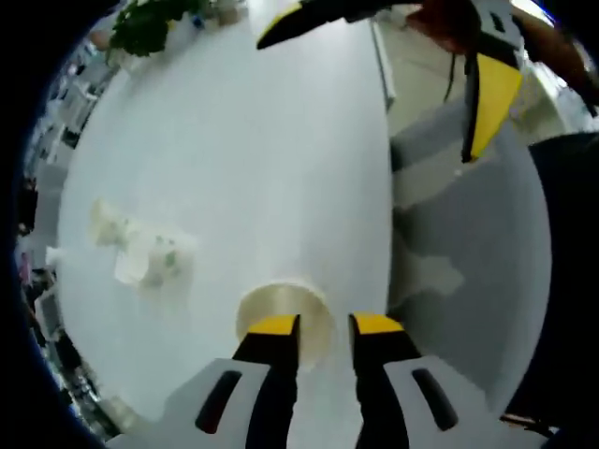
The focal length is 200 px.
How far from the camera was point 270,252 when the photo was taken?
9.83 inches

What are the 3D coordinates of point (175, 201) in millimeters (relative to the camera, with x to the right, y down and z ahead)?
(-232, -46, 260)

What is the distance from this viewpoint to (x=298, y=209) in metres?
0.257

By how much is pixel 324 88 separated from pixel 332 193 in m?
0.196

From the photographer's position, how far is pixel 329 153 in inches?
10.45

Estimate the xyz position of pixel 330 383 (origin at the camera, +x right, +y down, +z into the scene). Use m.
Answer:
(0.017, 0.222, 0.224)

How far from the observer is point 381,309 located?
0.783 feet

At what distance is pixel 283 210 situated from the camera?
0.257m

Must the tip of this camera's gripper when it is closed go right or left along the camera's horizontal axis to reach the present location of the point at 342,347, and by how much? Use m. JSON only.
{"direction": "right", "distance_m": 0.033}

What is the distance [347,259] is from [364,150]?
0.510 feet

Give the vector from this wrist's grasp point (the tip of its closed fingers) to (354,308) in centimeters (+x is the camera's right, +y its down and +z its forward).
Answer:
(4.7, 5.0, 11.5)

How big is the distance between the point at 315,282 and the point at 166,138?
1.265 ft

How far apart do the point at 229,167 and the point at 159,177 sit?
0.156 m

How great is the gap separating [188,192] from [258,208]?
0.128m

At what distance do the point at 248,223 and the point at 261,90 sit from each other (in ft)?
0.792

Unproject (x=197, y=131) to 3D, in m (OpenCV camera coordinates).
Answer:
(-0.215, -0.174, 0.274)

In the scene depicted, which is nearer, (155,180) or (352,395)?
(352,395)

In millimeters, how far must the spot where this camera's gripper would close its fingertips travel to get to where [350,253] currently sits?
134

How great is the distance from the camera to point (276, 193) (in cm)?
26.0

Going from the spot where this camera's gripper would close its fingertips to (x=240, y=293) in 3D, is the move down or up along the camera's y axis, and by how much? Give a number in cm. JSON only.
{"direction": "down", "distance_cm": 3.4}

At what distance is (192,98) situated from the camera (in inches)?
11.24

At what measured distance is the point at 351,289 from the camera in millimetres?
244

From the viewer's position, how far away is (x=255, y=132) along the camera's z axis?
0.271 metres

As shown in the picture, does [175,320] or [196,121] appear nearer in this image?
[175,320]

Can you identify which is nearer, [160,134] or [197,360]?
[197,360]
